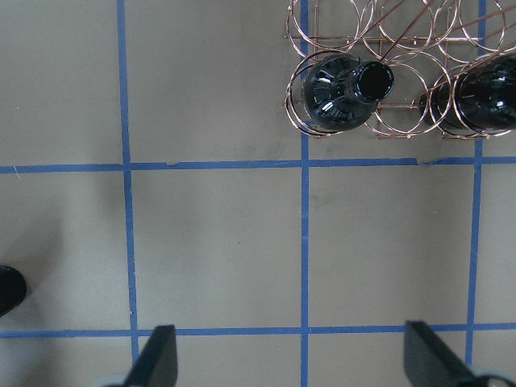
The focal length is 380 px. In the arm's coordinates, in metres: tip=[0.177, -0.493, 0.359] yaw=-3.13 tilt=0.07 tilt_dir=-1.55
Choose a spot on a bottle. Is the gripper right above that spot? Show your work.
Bottle: at (337, 72)
Going straight down, the gripper lands at: (269, 225)
Error right in the image ≈ 0.060 m
Error up in the image ≈ 0.156 m
Image right, in the arm's axes = (cos(yaw), sin(yaw)) = (cos(-3.13), sin(-3.13)) = (-1.000, -0.012)
Image up, in the arm's axes = (-sin(yaw), cos(yaw)) = (0.012, -1.000)
Move = error right · image right + error up · image up = 0.060 · (-1.000, -0.012) + 0.156 · (0.012, -1.000) = (-0.058, -0.157) m
New position = tip + move = (0.177, -0.493) + (-0.058, -0.157) = (0.119, -0.650) m
Distance to move = √((-0.058)² + (-0.157)²) = 0.167 m
Lined up (within 0.02 m)? 0.167 ≥ 0.02, so no
